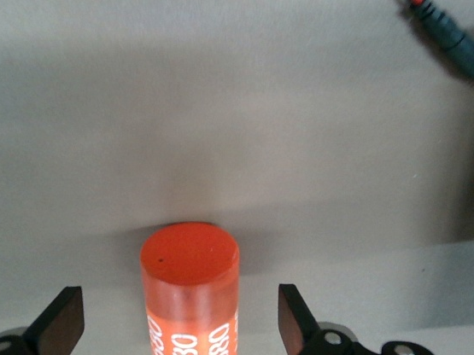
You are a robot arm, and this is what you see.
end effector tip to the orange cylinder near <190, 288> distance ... 2.7 cm
